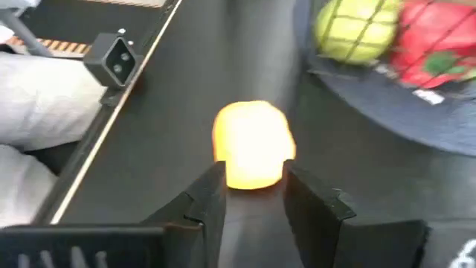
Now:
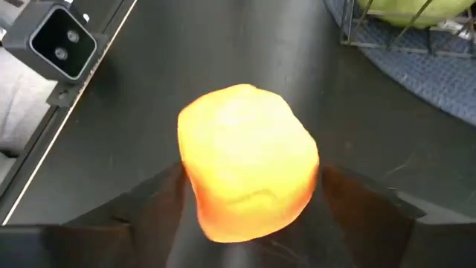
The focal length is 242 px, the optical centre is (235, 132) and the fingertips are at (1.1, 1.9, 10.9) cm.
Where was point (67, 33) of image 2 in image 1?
[121, 54]
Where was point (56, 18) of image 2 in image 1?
[117, 45]
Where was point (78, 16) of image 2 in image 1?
[127, 43]
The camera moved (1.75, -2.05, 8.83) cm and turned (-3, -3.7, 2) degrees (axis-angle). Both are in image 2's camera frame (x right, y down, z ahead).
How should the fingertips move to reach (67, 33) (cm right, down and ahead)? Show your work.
In image 1: (121, 54)
Lens distortion: small
With the camera's turn undone = (121, 54) rotated by (3, 3.7, -2) degrees = (135, 46)
Parallax in x = 135 - 67 = 68 px
Pixels from centre = 135 - 235 = -100 px
Depth = (focal length · move right - pixels from centre · move ahead) / parallax = (242 · 1.75 - (-100) · 8.83) / 68 = (423.5 - (-883)) / 68 = 1306.5 / 68 = 19.2 cm
Right of the camera ≈ -13.5 cm
Down from the camera ≈ -8.0 cm
From the fingertips = (right, down, depth) - fingertips = (-13.5, -8.0, 19.2) - (1.1, 1.9, 10.9) = (-14.6, -9.9, 8.3) cm
Would the fingertips close on that exact spot? no
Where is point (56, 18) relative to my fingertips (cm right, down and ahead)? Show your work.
In image 1: (117, 45)
Lens distortion: small
With the camera's turn undone = (117, 45) rotated by (3, 3.7, -2) degrees = (131, 37)
Parallax in x = 131 - 56 = 75 px
Pixels from centre = 131 - 235 = -104 px
Depth = (focal length · move right - pixels from centre · move ahead) / parallax = (242 · 1.75 - (-104) · 8.83) / 75 = (423.5 - (-918.32)) / 75 = 1341.82 / 75 = 17.9 cm
Right of the camera ≈ -13.4 cm
Down from the camera ≈ -8.5 cm
From the fingertips = (right, down, depth) - fingertips = (-13.4, -8.5, 17.9) - (1.1, 1.9, 10.9) = (-14.5, -10.4, 7.0) cm
Would the fingertips close on that exact spot? no
